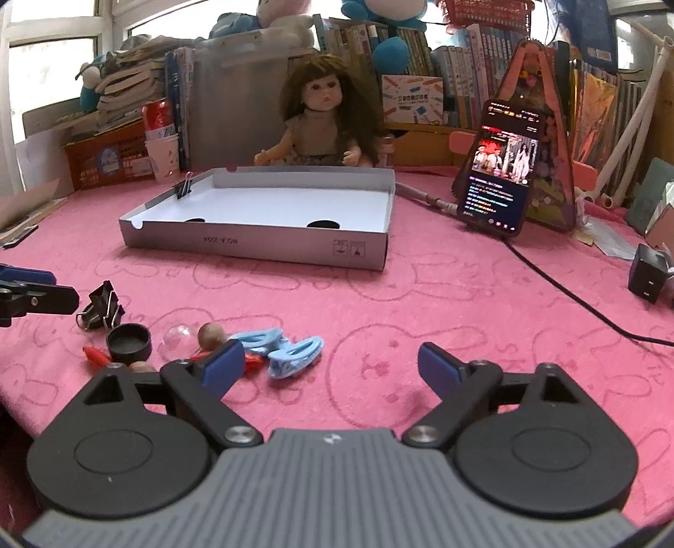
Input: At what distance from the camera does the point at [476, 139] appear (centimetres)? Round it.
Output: 33 centimetres
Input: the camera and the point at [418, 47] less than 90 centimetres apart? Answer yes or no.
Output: yes
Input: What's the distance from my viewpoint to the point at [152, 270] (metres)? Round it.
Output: 0.27 metres
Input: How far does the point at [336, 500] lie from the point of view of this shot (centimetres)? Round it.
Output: 4 centimetres
